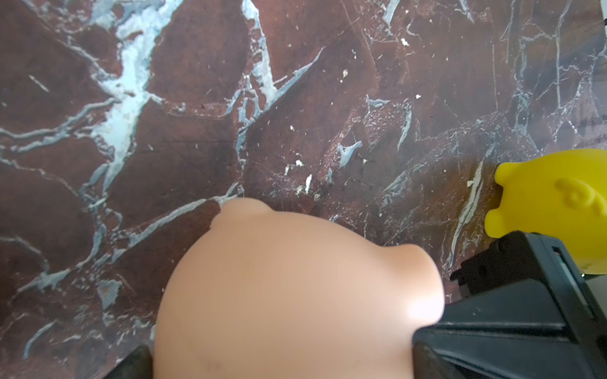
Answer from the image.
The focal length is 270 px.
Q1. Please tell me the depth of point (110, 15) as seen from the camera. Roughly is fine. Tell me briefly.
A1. Roughly 12 cm.

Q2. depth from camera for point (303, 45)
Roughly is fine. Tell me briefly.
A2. Estimated at 18 cm.

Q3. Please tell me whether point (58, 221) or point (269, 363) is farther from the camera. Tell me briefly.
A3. Point (58, 221) is the more distant one.

